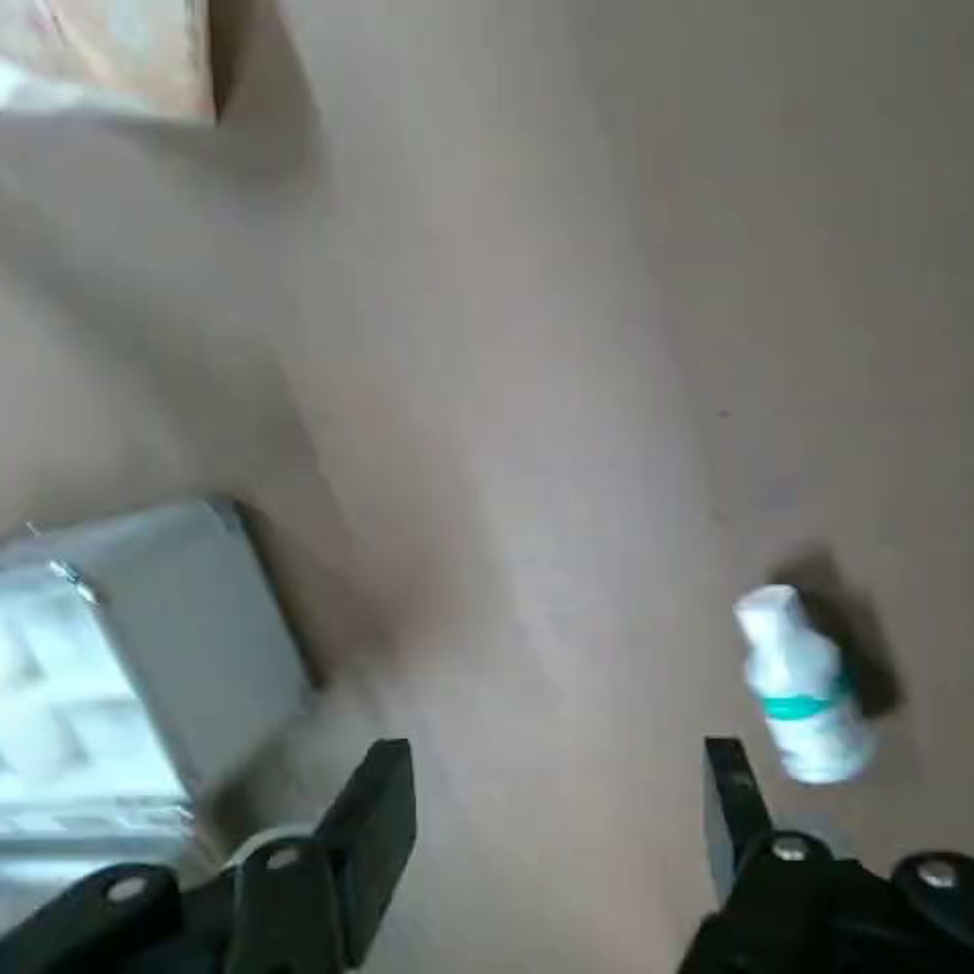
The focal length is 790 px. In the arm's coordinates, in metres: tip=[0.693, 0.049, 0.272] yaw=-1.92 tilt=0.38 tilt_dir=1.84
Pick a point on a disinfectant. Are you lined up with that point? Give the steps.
Disinfectant: pixel (798, 680)
Going straight down, the gripper lands at: (753, 431)
Error right in the image ~ 0.033 m
Error up in the image ~ -0.117 m
Image right, in the arm's axes = (cos(yaw), sin(yaw)) = (cos(-1.92), sin(-1.92)) = (-0.342, -0.940)
Image up, in the arm's axes = (-sin(yaw), cos(yaw)) = (0.940, -0.342)
Move = error right * image right + error up * image up = 0.033 * (-0.342, -0.940) + (-0.117) * (0.940, -0.342) = (-0.121, 0.009) m
New position = tip + move = (0.693, 0.049) + (-0.121, 0.009) = (0.572, 0.058) m
Length of the move = sqrt((-0.121)**2 + 0.009**2) = 0.121 m
Lined up (within 0.02 m)? 0.121 >= 0.02, so no
